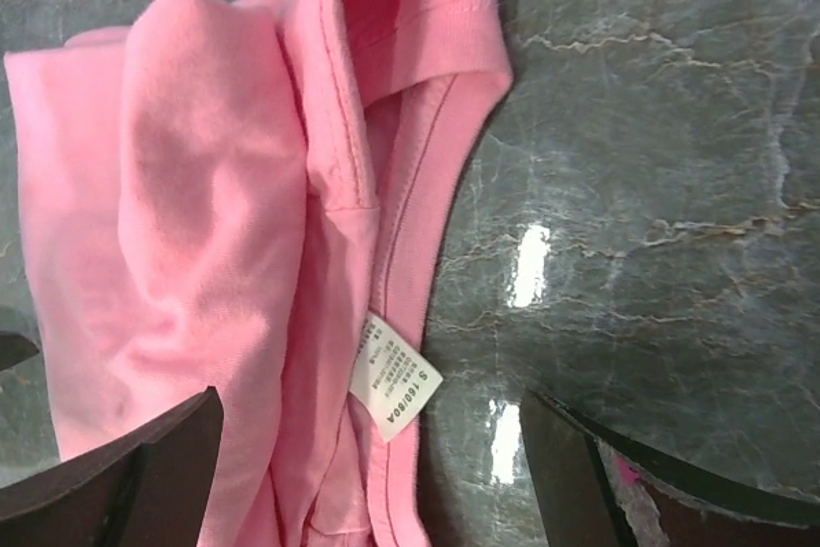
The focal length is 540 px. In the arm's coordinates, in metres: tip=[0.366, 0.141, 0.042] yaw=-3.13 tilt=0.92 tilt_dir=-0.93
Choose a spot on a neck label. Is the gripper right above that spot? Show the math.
Neck label: at (396, 375)
Where the gripper would land: (420, 386)
Error right in the image ~ -0.010 m
Error up in the image ~ 0.002 m
Image right, in the arm's axes = (cos(yaw), sin(yaw)) = (cos(-3.13), sin(-3.13)) = (-1.000, -0.012)
Image up, in the arm's axes = (-sin(yaw), cos(yaw)) = (0.012, -1.000)
Move = error right * image right + error up * image up = -0.010 * (-1.000, -0.012) + 0.002 * (0.012, -1.000) = (0.010, -0.002) m
New position = tip + move = (0.366, 0.141) + (0.010, -0.002) = (0.376, 0.139) m
Distance to move = sqrt(0.010**2 + (-0.002)**2) = 0.010 m
Lined up (within 0.02 m)? 0.010 < 0.02, so yes
